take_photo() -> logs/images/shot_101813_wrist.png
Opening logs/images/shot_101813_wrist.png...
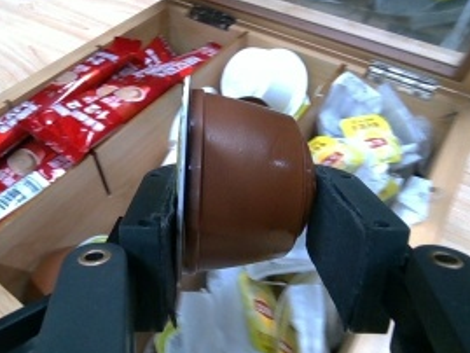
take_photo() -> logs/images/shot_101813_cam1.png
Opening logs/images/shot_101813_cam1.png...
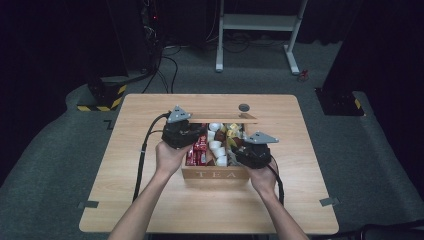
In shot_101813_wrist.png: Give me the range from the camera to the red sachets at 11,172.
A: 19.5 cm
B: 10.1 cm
A
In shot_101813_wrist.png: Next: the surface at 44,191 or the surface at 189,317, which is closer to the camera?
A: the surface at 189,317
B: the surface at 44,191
A
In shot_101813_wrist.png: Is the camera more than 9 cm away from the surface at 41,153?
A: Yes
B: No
A
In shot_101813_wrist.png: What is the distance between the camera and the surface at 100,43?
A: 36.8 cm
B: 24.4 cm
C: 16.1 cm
B
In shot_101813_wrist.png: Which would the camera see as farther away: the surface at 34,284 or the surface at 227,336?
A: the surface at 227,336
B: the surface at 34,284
B
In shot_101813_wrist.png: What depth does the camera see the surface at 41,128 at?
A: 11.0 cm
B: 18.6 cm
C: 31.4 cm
B
